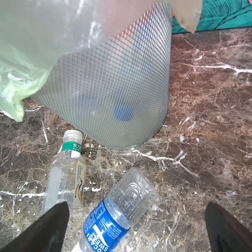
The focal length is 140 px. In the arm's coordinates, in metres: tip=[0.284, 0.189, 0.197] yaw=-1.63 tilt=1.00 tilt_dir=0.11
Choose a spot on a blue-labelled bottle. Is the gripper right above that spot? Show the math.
Blue-labelled bottle: at (110, 223)
Going straight down, the gripper lands at: (161, 213)
Offset right in the image ≈ -0.070 m
Offset up in the image ≈ -0.011 m
Image right, in the arm's axes = (cos(yaw), sin(yaw)) = (cos(-1.63), sin(-1.63)) = (-0.059, -0.998)
Image up, in the arm's axes = (-sin(yaw), cos(yaw)) = (0.998, -0.059)
Move = offset right × image right + offset up × image up = -0.070 × (-0.059, -0.998) + (-0.011) × (0.998, -0.059) = (-0.007, 0.071) m
Goal = tip + move = (0.284, 0.189) + (-0.007, 0.071) = (0.277, 0.260) m
Length of the move = √((-0.007)² + 0.071²) = 0.071 m
Lined up (within 0.02 m)? 0.071 ≥ 0.02, so no
